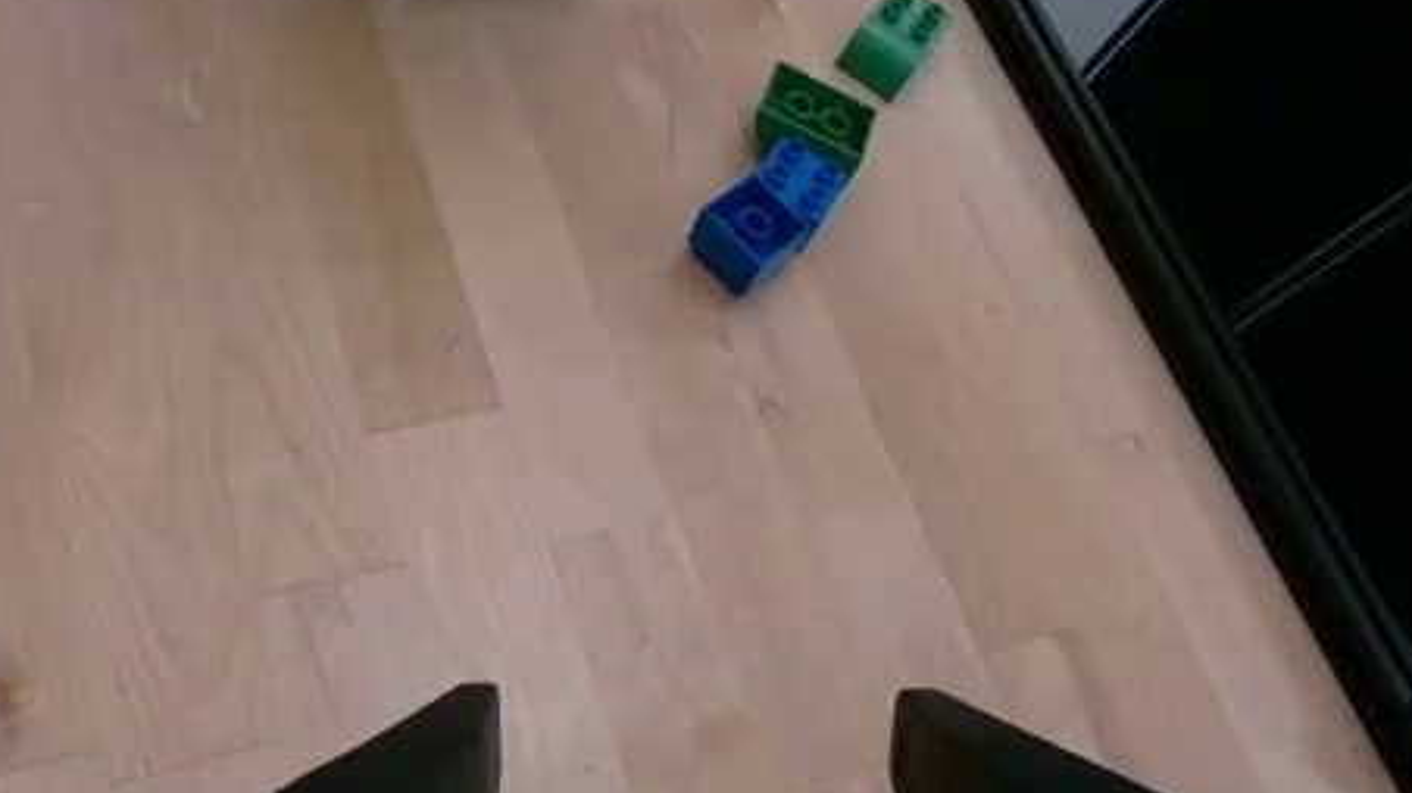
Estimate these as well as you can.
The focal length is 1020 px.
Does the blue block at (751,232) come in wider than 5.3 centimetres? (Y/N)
N
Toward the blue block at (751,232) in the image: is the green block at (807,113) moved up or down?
Down
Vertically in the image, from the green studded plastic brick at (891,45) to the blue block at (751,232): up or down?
Down
